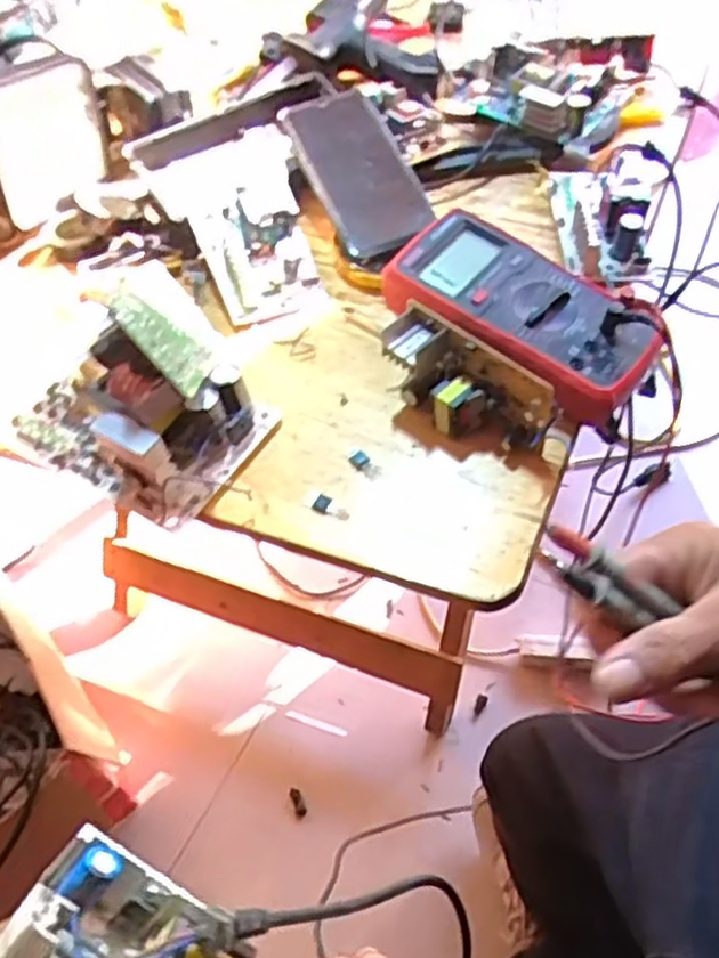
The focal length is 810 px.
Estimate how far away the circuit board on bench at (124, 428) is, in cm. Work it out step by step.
Opposite edges: (113, 297), (275, 430)
Real size ≈ 13.1 cm
Apparent size = √((275 - 113)² + (430 - 297)²) = 210 px
Depth = focal length × real size / apparent size = 810 × 13.1 / 210 = 50.5 cm
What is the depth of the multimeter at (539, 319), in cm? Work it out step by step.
Opposite edges: (409, 240), (643, 381)
Real size ≈ 18.5 cm
Apparent size = √((643 - 409)² + (381 - 240)²) = 273 px
Depth = focal length × real size / apparent size = 810 × 18.5 / 273 = 54.9 cm
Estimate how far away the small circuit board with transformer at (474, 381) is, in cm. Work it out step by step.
Opposite edges: (381, 335), (544, 439)
Real size ≈ 12.4 cm
Apparent size = √((544 - 381)² + (439 - 335)²) = 193 px
Depth = focal length × real size / apparent size = 810 × 12.4 / 193 = 52.0 cm
